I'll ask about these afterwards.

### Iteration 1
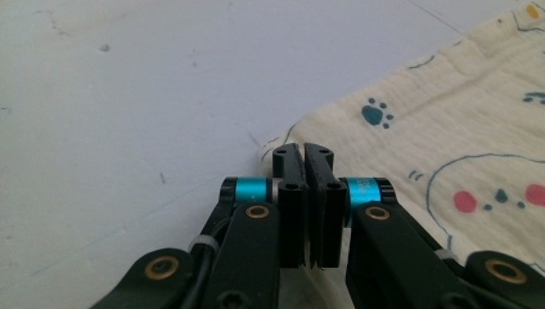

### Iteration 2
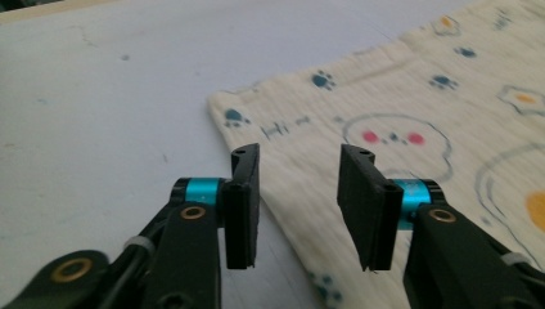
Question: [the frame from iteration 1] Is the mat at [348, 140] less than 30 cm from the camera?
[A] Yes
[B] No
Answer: [A] Yes

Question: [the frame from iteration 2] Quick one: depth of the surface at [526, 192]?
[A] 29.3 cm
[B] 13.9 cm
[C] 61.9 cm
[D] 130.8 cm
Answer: [B] 13.9 cm

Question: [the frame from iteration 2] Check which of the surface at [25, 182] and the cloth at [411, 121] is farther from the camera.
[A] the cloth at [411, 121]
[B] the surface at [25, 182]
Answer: [A] the cloth at [411, 121]

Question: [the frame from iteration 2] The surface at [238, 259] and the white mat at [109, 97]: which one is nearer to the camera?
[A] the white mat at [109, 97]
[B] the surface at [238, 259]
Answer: [B] the surface at [238, 259]

